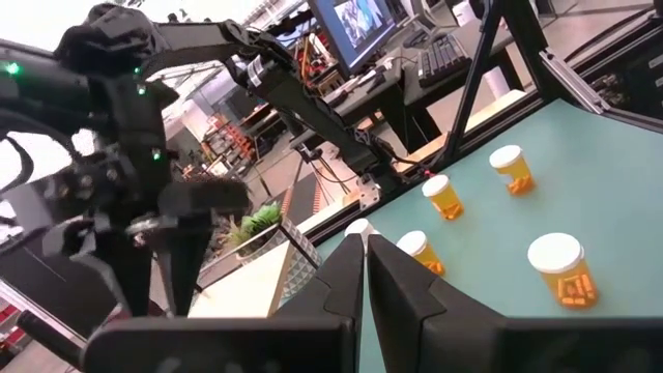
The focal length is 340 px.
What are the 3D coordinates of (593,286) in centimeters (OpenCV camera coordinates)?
(24.9, 9.3, 32.0)

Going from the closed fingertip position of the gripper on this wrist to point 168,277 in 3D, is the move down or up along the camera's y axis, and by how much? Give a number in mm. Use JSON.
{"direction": "down", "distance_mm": 50}

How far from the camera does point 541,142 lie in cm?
56.8

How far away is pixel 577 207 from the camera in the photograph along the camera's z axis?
1.379 ft

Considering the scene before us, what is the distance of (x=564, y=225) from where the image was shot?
1.356 ft

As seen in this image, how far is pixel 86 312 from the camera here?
414.5 cm

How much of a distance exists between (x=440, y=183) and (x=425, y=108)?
619mm

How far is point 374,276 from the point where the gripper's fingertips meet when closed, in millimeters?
22

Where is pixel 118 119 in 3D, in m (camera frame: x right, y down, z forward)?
(-0.177, -0.057, 0.272)

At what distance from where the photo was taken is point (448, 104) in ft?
3.666

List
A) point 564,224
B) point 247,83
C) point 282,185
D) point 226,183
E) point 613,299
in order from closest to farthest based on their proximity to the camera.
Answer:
point 226,183 → point 613,299 → point 564,224 → point 247,83 → point 282,185

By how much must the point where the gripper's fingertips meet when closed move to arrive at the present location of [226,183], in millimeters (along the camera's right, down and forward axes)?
(-96, -24, 156)

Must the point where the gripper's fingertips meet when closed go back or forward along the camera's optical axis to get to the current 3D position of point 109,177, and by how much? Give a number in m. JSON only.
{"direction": "forward", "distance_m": 0.139}

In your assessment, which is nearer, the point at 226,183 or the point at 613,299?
the point at 226,183

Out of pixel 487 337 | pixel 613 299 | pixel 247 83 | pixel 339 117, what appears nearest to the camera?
pixel 487 337

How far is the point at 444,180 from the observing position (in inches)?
21.50

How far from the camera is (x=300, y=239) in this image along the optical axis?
27.69 inches

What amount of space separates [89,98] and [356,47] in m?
0.904

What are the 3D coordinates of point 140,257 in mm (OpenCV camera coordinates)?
(-178, 62, 305)

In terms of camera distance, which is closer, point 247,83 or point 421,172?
point 247,83

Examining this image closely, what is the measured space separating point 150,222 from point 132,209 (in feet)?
0.089

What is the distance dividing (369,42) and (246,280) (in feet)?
3.062

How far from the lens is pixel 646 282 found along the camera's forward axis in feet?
1.009

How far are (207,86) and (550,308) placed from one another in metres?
4.643

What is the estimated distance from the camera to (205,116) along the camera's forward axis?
439.4 cm

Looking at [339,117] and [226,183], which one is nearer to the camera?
[226,183]
